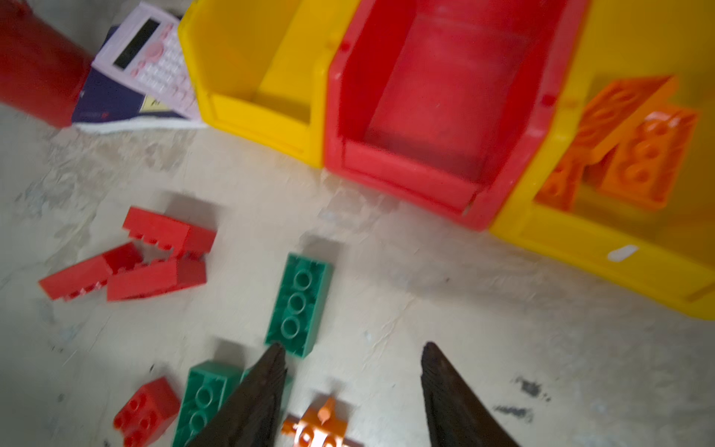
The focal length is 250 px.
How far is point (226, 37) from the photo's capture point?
20.2 cm

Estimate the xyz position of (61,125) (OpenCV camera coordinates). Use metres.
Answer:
(-0.331, -0.101, 0.284)

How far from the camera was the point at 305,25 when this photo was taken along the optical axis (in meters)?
0.253

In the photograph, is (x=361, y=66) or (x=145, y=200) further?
(x=145, y=200)

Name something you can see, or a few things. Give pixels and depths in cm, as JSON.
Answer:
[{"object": "green brick", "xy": [298, 306], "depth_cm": 18.7}]

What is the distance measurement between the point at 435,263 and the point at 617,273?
0.100 metres

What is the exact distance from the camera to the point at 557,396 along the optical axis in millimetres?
164

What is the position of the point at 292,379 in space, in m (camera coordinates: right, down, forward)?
(-0.047, 0.115, 0.194)

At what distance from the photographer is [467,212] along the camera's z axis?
16.0 cm

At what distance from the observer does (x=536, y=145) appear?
0.124 meters

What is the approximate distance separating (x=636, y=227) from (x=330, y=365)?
0.235 metres

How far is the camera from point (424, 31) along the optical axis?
0.227 metres

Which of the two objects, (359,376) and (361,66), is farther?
(359,376)

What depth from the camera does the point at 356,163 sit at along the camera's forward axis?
0.178 m

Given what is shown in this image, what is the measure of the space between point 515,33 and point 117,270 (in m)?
0.385

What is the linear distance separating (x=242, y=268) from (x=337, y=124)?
141 millimetres

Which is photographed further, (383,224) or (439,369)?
(383,224)

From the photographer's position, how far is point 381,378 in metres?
0.184
